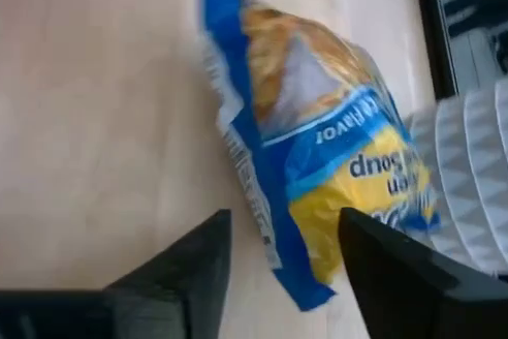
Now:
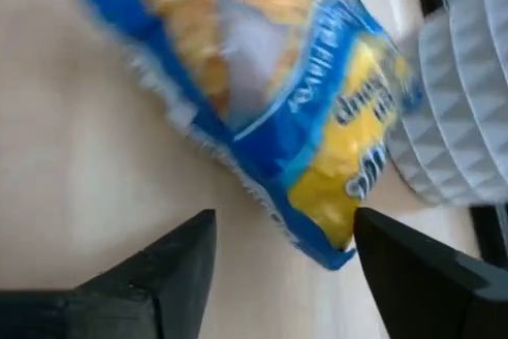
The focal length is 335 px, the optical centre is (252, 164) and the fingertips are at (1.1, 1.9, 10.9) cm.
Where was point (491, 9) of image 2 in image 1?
[500, 108]
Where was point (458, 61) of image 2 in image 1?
[469, 148]
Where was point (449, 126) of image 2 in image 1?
[456, 201]
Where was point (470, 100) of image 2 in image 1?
[477, 183]
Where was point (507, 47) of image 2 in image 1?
out of view
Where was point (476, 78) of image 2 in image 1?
[484, 164]
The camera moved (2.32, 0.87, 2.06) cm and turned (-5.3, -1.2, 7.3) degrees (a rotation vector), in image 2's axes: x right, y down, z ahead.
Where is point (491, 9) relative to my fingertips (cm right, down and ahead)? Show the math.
In image 1: (500, 108)
Lens distortion: small
Without the rotation = (500, 108) rotated by (5.3, 1.2, -7.3) degrees = (506, 41)
Disparity in y = 41 − 9 = 32 px
Pixels from centre = 41 − 164 = -123 px
Depth = (focal length × move down − pixels from centre × move ahead) ÷ disparity = (335 × 0.87 − (-123) × 2.06) ÷ 32 = (291.45 − (-253.38)) ÷ 32 = 544.83 ÷ 32 = 17.0 cm
Right of the camera ≈ 12.3 cm
Down from the camera ≈ -8.0 cm
Offset = (right, down, depth) − fingertips = (12.3, -8.0, 17.0) − (1.1, 1.9, 10.9) = (11.2, -9.9, 6.1) cm
Between the fingers? no
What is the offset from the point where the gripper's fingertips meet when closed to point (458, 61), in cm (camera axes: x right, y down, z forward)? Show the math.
In image 1: (469, 148)
Lens distortion: small
Without the rotation = (469, 148) rotated by (5.3, 1.2, -7.3) degrees = (476, 88)
Disparity in y = 88 − 61 = 27 px
Pixels from centre = 88 − 164 = -76 px
Depth = (focal length × move down − pixels from centre × move ahead) ÷ disparity = (335 × 0.87 − (-76) × 2.06) ÷ 27 = (291.45 − (-156.56)) ÷ 27 = 448.01 ÷ 27 = 16.6 cm
Right of the camera ≈ 10.4 cm
Down from the camera ≈ -5.2 cm
Offset = (right, down, depth) − fingertips = (10.4, -5.2, 16.6) − (1.1, 1.9, 10.9) = (9.3, -7.1, 5.7) cm
Between the fingers? no
